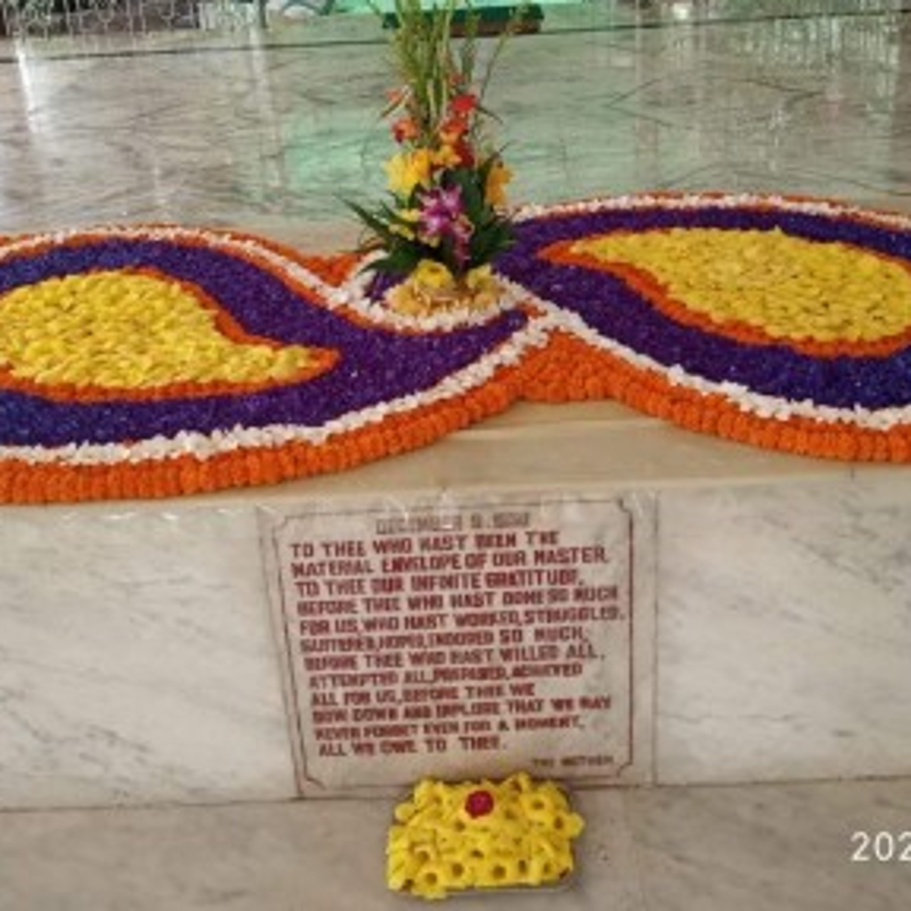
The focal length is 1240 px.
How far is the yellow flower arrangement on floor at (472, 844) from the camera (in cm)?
182.4
